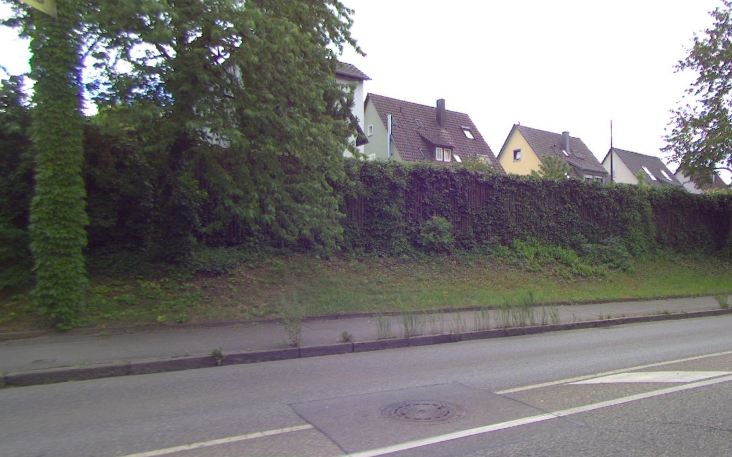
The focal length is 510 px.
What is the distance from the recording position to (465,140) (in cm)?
4283

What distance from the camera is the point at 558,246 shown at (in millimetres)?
19034

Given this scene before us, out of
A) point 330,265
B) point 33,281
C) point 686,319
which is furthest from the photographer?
point 330,265

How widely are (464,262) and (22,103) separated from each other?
11.6m

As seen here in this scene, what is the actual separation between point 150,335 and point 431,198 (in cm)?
1068

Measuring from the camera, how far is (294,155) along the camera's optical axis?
12637mm

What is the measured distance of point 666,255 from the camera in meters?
21.6

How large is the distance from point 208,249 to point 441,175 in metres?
8.17

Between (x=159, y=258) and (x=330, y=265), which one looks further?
(x=330, y=265)

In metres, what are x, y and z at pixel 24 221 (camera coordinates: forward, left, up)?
(9.05, 5.54, 0.10)

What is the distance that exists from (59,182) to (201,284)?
3.56m

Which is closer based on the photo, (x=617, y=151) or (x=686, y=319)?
(x=686, y=319)

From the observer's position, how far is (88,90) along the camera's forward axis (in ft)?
31.9

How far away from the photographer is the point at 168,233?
12.0 m

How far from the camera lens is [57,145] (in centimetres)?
923

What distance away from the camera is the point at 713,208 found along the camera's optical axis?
25.1 m

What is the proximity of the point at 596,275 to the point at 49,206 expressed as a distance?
16.0m

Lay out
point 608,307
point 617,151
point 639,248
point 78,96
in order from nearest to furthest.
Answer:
point 78,96
point 608,307
point 639,248
point 617,151

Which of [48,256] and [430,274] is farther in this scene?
[430,274]

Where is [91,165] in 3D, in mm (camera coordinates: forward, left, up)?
(10898, 5416, 1201)

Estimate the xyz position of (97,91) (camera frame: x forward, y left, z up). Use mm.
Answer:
(9703, 4707, 2321)

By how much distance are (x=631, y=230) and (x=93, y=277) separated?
66.0 ft

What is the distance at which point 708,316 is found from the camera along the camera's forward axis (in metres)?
11.9
